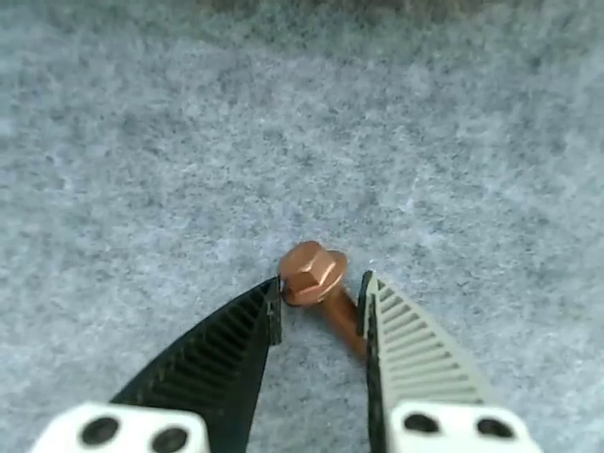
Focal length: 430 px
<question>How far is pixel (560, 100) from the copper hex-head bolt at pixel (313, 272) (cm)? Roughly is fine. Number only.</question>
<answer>8</answer>
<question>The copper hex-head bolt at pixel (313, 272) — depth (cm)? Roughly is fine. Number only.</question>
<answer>11</answer>
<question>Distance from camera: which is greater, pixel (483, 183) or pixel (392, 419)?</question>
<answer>pixel (483, 183)</answer>
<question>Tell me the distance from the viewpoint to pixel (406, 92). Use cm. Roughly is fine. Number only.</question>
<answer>11</answer>
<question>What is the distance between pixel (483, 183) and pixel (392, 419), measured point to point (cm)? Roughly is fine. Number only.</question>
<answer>8</answer>
